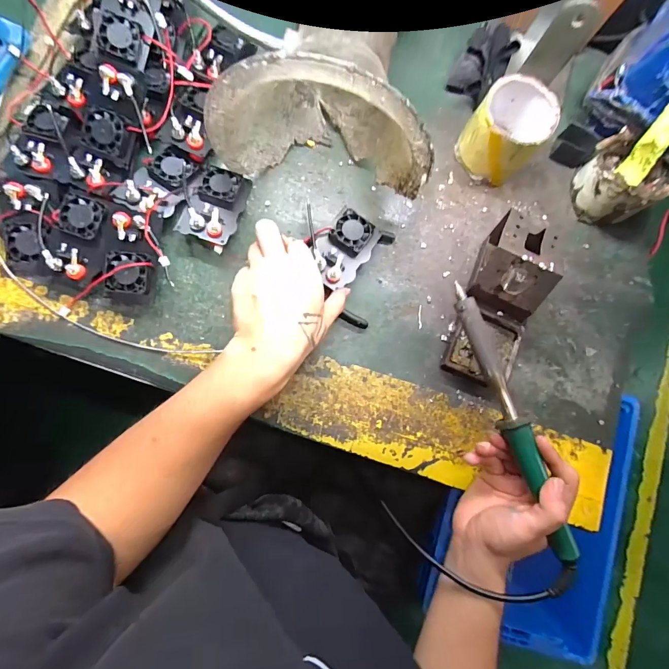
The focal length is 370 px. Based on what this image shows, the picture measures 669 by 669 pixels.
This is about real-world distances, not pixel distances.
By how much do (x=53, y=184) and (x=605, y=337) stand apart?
631 millimetres

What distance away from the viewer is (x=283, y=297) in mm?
324

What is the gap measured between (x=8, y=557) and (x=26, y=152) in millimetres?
382

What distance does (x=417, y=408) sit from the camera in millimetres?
411

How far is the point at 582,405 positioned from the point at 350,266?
1.013ft

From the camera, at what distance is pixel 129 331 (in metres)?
0.393

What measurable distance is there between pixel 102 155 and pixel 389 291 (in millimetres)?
336

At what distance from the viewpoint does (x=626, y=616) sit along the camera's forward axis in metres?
1.090

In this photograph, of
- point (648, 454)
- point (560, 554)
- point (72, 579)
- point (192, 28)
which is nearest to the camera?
point (72, 579)

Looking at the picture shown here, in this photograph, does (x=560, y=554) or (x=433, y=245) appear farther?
(x=433, y=245)

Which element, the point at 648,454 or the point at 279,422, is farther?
the point at 648,454

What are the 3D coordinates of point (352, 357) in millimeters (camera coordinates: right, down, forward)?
(19, 25, 414)

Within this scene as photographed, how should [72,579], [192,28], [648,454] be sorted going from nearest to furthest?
[72,579] < [192,28] < [648,454]

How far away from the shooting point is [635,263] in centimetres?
45.5

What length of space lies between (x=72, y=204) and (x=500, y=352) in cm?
47.3

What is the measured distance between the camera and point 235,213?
0.408m

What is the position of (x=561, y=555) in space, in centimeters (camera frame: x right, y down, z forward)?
(20.0, 19.4, 32.9)

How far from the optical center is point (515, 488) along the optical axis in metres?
0.367

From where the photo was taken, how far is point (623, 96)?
41.4cm

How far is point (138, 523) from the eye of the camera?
0.275m

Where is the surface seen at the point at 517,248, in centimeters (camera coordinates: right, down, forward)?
(18.1, -8.4, 36.8)

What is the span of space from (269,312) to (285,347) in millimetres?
33
